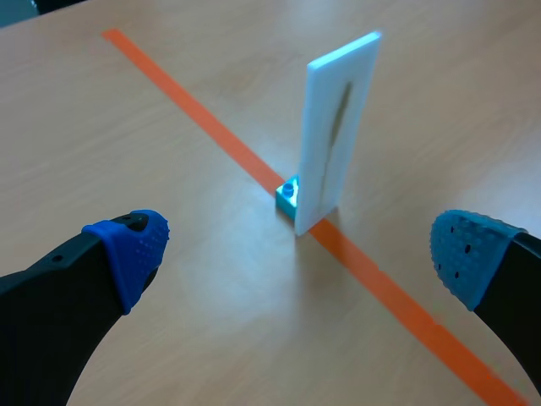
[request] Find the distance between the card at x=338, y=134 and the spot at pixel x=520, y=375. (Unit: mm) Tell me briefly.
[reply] roughly 188 mm
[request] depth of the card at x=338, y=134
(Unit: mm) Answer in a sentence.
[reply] Its depth is about 197 mm.
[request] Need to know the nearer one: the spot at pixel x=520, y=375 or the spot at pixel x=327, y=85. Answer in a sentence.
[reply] The spot at pixel x=327, y=85 is in front.
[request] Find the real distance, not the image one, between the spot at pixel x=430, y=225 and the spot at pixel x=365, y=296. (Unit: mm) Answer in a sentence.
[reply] I'd say 81 mm.
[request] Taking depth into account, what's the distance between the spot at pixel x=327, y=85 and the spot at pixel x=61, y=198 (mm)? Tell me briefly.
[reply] About 236 mm apart.
